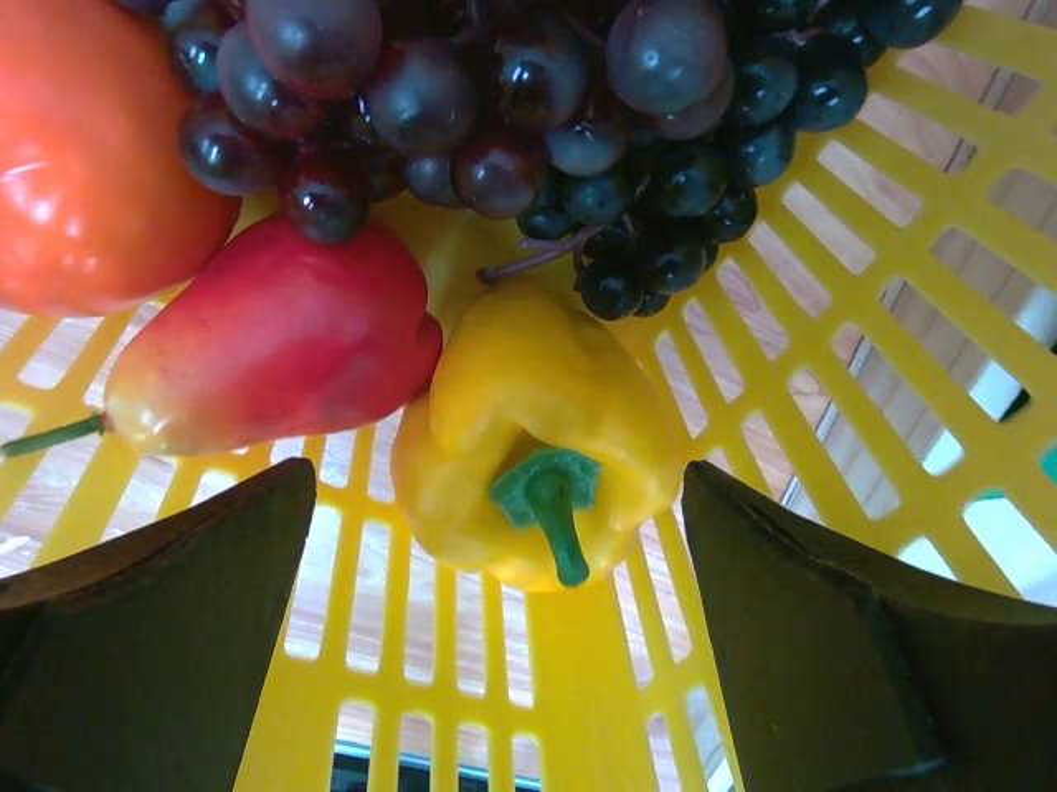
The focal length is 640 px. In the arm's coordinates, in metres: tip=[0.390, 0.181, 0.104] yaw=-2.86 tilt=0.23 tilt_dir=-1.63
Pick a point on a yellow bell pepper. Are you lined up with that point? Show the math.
Yellow bell pepper: pixel (532, 396)
Where the gripper would land: (495, 476)
Gap right in the image: about 0.008 m
Gap up in the image: about 0.023 m
Image right, in the arm's axes = (cos(yaw), sin(yaw)) = (cos(-2.86), sin(-2.86)) = (-0.961, -0.278)
Image up, in the arm's axes = (-sin(yaw), cos(yaw)) = (0.278, -0.961)
Move = gap right * image right + gap up * image up = 0.008 * (-0.961, -0.278) + 0.023 * (0.278, -0.961) = (-0.001, -0.024) m
Target = tip + move = (0.390, 0.181) + (-0.001, -0.024) = (0.389, 0.157) m
Distance to move = sqrt((-0.001)^2 + (-0.024)^2) = 0.024 m
Lined up (within 0.02 m)? 0.024 >= 0.02, so no
